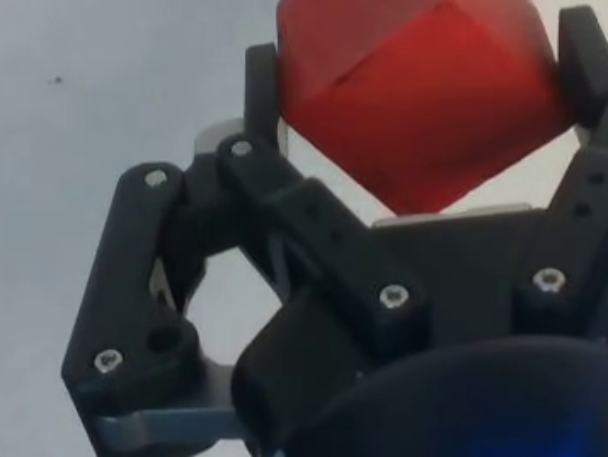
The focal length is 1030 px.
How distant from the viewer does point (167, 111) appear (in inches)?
16.78

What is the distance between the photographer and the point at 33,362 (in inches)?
21.10

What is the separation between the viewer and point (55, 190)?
17.89 inches

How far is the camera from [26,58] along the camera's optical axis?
0.406m

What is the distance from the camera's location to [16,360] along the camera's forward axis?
534 mm

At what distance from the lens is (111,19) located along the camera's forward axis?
39.5 cm

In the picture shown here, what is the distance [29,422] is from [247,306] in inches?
6.01

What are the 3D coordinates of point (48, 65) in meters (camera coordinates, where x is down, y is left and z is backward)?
(-0.065, 0.102, -0.409)

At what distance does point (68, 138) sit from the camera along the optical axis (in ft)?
1.428

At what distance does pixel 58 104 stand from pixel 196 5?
0.247 feet

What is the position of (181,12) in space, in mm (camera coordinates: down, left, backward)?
(-83, 47, -394)

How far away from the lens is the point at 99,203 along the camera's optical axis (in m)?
0.461

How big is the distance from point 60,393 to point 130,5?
245mm

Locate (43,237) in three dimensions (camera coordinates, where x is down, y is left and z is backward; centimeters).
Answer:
(0.4, 12.0, -47.5)

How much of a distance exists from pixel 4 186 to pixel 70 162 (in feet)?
0.110

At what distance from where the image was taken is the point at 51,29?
397 mm
